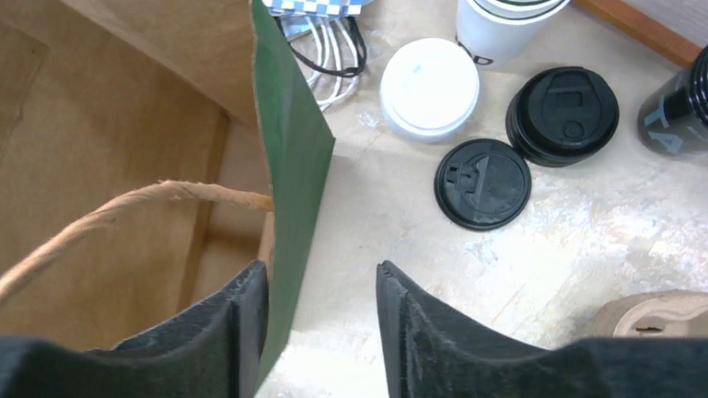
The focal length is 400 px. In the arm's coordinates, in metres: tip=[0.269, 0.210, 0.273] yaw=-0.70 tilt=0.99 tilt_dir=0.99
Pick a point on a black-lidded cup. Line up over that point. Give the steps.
Black-lidded cup: pixel (675, 111)
Spot straight below the gripper: (373, 264)
Error right in the picture ≈ 0.238 m
Error up in the picture ≈ 0.117 m
Picture right, in the arm's axes = (cos(yaw), sin(yaw)) = (cos(-0.70), sin(-0.70)) = (0.765, -0.644)
Picture up, in the arm's axes = (-sin(yaw), cos(yaw)) = (0.644, 0.765)
Move = error right × picture right + error up × picture up = 0.238 × (0.765, -0.644) + 0.117 × (0.644, 0.765) = (0.257, -0.064) m
New position = tip + move = (0.269, 0.210) + (0.257, -0.064) = (0.526, 0.146) m
Length of the move = √(0.257² + (-0.064)²) = 0.265 m
Lined up before moving (within 0.02 m)? 0.265 ≥ 0.02, so no
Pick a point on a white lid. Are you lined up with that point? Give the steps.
White lid: pixel (431, 74)
Spot straight below the gripper: (373, 264)
Error right in the picture ≈ 0.059 m
Error up in the picture ≈ 0.172 m
Picture right, in the arm's axes = (cos(yaw), sin(yaw)) = (cos(-0.70), sin(-0.70)) = (0.765, -0.644)
Picture up, in the arm's axes = (-sin(yaw), cos(yaw)) = (0.644, 0.765)
Move = error right × picture right + error up × picture up = 0.059 × (0.765, -0.644) + 0.172 × (0.644, 0.765) = (0.156, 0.094) m
New position = tip + move = (0.269, 0.210) + (0.156, 0.094) = (0.425, 0.304) m
Length of the move = √(0.156² + 0.094²) = 0.182 m
Lined up (within 0.02 m)? 0.182 ≥ 0.02, so no
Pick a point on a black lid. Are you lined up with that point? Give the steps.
Black lid: pixel (482, 175)
Spot straight below the gripper: (373, 264)
Error right in the picture ≈ 0.107 m
Error up in the picture ≈ 0.085 m
Picture right, in the arm's axes = (cos(yaw), sin(yaw)) = (cos(-0.70), sin(-0.70)) = (0.765, -0.644)
Picture up, in the arm's axes = (-sin(yaw), cos(yaw)) = (0.644, 0.765)
Move = error right × picture right + error up × picture up = 0.107 × (0.765, -0.644) + 0.085 × (0.644, 0.765) = (0.137, -0.004) m
New position = tip + move = (0.269, 0.210) + (0.137, -0.004) = (0.406, 0.206) m
Length of the move = √(0.137² + (-0.004)²) = 0.137 m
Lined up (within 0.02 m)? 0.137 ≥ 0.02, so no
